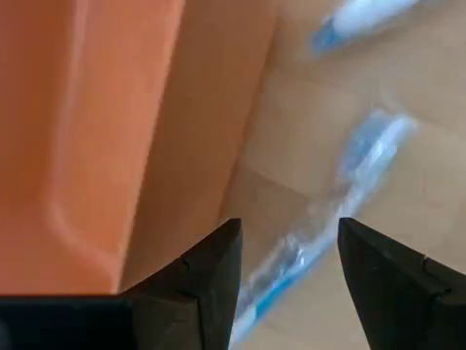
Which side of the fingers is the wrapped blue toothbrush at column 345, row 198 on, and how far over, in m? Measured left/right from the fingertips, the wrapped blue toothbrush at column 345, row 198 sits 0.027m to the right.
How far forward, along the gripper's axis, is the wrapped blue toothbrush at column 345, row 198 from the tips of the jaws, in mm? The forward distance from the fingertips along the gripper's pointing direction to the wrapped blue toothbrush at column 345, row 198 is 27mm.
